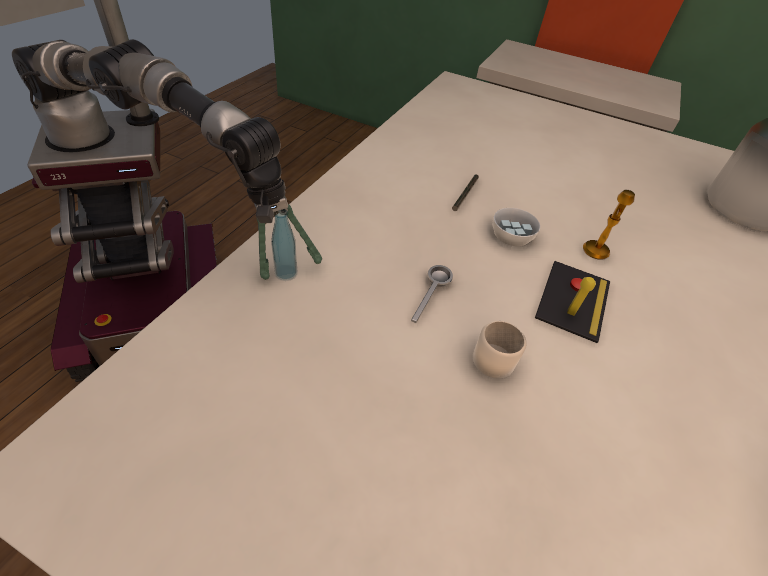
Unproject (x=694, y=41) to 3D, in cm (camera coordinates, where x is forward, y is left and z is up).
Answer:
(202.9, -140.2, 111.3)

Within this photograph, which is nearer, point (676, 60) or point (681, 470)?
point (681, 470)

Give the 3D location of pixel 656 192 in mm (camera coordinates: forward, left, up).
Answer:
(1329, -806, 282)

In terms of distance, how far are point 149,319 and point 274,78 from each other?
263.8 centimetres

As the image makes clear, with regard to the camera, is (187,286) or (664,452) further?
(187,286)

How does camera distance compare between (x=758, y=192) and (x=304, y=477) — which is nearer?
(x=304, y=477)

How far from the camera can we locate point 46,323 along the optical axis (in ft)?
5.654

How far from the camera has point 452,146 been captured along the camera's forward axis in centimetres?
141.0

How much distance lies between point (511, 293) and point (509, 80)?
51.17 inches

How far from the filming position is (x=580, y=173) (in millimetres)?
1366

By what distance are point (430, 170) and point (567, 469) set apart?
0.873 m

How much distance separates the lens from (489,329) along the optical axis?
2.741ft

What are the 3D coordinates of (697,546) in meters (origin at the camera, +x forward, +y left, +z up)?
(0.654, -0.456, -0.376)

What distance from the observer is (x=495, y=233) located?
1.106 meters

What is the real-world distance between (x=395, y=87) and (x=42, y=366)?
233.8cm

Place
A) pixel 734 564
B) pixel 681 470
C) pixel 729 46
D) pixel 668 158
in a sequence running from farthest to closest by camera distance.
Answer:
pixel 729 46 → pixel 668 158 → pixel 681 470 → pixel 734 564

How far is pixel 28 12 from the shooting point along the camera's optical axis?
12.504 feet

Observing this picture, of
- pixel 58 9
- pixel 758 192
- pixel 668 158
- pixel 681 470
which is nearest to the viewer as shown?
pixel 681 470

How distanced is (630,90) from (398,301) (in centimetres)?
161.7

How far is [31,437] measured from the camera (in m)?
0.676

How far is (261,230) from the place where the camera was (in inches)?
34.25

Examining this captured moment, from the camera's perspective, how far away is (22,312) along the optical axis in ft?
5.736

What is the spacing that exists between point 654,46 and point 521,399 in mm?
2026
